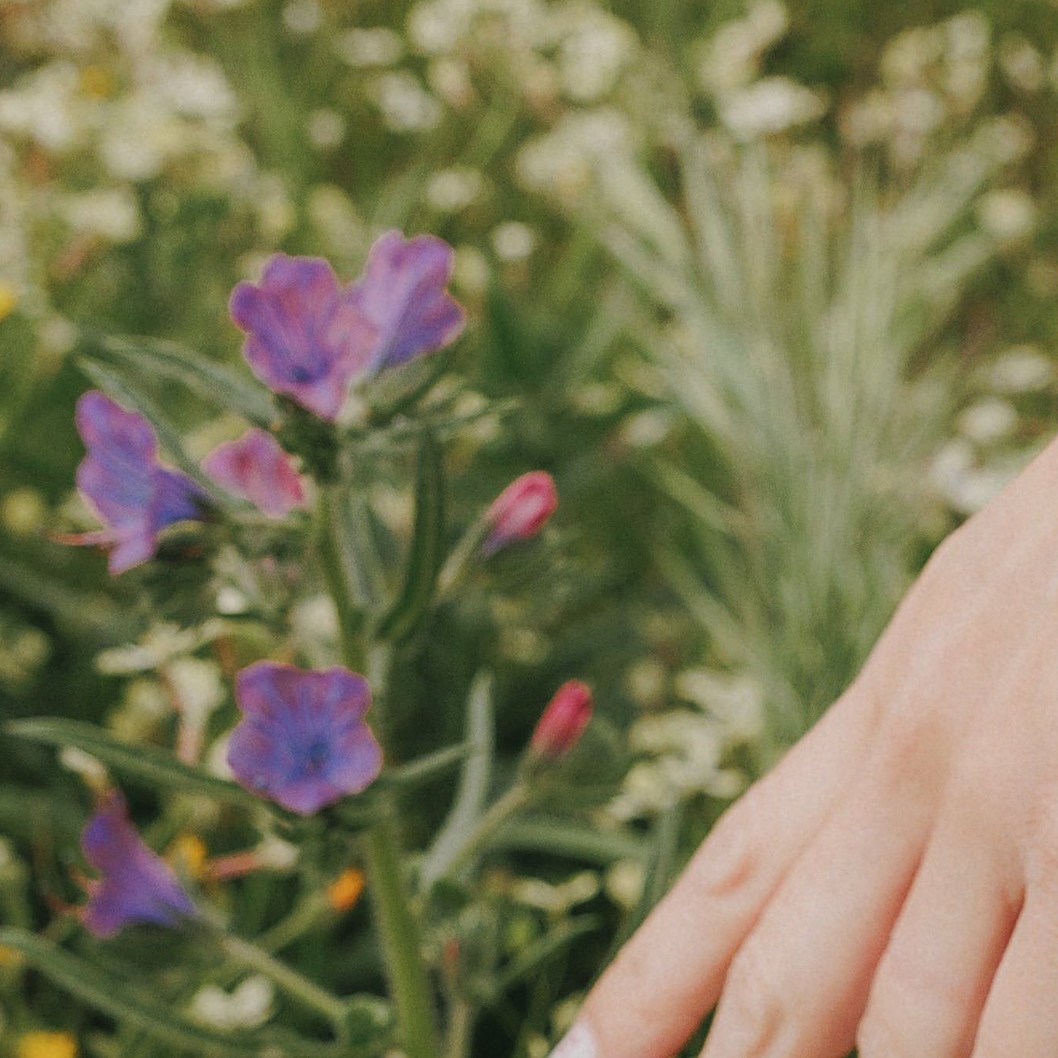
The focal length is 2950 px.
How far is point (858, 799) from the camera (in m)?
0.402
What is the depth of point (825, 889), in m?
0.402
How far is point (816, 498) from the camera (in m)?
0.591
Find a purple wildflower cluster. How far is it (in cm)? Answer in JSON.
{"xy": [268, 479], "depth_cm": 41.7}
